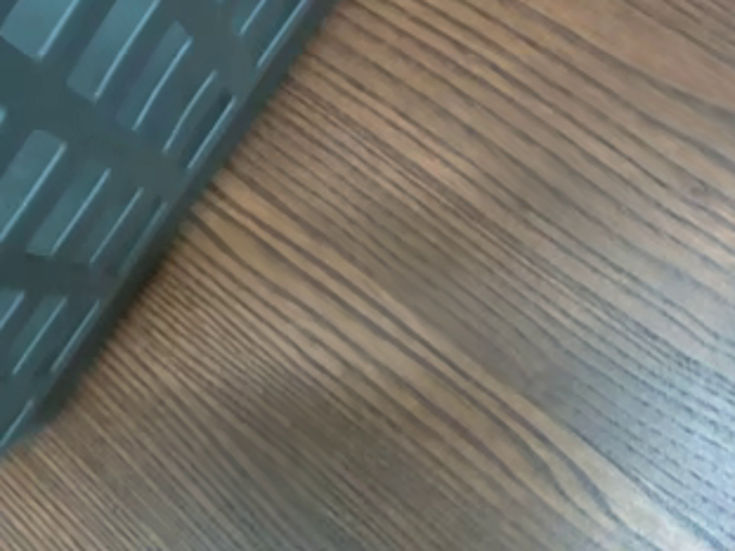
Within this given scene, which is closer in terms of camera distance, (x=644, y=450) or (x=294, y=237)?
(x=644, y=450)

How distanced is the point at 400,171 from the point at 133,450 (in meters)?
0.135

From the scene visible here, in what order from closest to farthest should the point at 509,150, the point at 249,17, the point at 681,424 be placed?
the point at 249,17, the point at 681,424, the point at 509,150

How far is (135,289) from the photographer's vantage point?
0.874ft

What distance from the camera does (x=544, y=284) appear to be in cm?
25.3

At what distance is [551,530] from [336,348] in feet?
0.298

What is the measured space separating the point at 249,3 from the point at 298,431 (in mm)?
135

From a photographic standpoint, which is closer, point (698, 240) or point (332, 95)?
point (698, 240)

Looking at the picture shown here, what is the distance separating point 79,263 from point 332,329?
9.1 cm

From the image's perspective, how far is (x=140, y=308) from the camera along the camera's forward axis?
27.3 cm

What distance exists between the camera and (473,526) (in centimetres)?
24.4

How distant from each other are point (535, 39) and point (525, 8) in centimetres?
1.2

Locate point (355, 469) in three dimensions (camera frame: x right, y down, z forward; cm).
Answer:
(-0.4, 6.5, 25.2)

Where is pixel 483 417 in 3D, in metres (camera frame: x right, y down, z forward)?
(0.037, 0.046, 0.249)

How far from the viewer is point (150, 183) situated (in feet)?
0.690

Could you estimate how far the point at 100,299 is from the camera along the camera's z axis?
0.229 meters

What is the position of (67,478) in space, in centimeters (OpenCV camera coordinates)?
(-10.8, 7.3, 26.7)

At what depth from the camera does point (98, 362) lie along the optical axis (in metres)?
0.272

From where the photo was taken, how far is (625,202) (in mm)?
254

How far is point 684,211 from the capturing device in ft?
0.823

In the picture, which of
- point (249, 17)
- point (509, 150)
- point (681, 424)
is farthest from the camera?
point (509, 150)

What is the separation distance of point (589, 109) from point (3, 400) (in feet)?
0.668

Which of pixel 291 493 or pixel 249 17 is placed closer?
pixel 249 17
